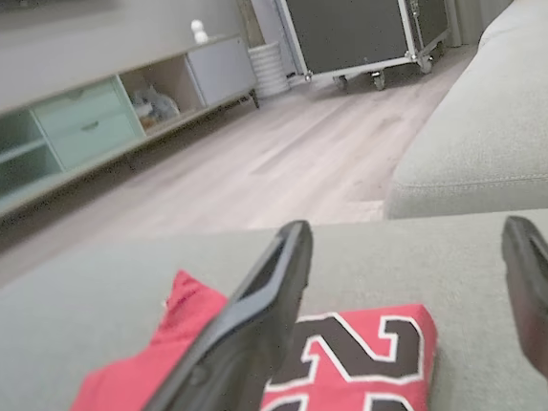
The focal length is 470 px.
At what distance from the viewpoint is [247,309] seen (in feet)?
0.284

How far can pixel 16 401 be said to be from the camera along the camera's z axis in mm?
383

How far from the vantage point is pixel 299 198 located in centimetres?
160.7

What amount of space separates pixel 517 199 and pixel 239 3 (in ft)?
10.678

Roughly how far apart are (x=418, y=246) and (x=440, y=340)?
0.403 feet

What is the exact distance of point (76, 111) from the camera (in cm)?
229.3

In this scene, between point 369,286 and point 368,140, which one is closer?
point 369,286

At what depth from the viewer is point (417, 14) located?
2542 mm

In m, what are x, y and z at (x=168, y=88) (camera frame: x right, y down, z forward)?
(-0.585, -0.679, 2.955)

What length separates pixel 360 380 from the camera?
0.693ft

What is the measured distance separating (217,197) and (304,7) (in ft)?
4.643

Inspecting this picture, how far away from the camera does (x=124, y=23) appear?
9.537 feet

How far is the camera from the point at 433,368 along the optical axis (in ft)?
0.803

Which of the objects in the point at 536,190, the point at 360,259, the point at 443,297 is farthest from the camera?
the point at 536,190

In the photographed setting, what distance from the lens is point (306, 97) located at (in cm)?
316.1

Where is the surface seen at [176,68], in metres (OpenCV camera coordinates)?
(-0.528, -0.773, 2.859)

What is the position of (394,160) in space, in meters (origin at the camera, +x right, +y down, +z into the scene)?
(0.419, -0.161, 1.628)

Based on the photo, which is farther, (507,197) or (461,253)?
(507,197)

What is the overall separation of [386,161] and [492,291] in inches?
54.96

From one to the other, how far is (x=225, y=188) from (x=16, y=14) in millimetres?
1345

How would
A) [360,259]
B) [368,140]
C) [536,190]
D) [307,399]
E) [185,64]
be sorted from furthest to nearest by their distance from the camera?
[185,64] → [368,140] → [536,190] → [360,259] → [307,399]

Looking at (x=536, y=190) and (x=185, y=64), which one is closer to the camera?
(x=536, y=190)

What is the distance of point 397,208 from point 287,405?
0.428m
